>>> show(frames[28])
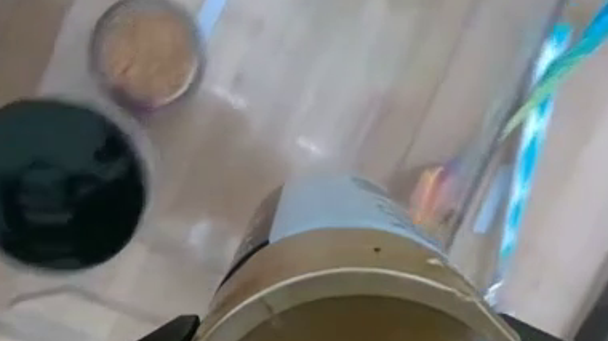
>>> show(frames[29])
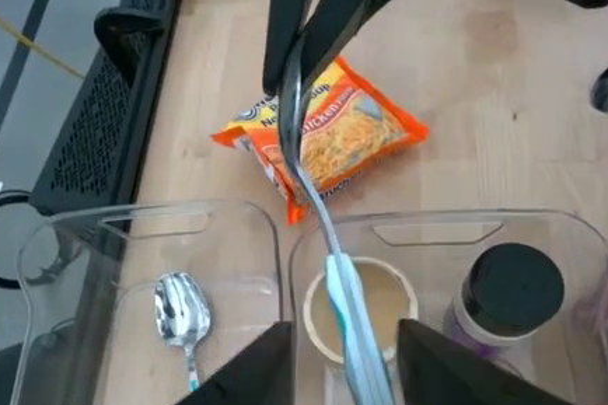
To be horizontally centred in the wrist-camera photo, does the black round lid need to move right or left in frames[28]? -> Right
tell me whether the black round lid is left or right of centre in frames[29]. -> Right
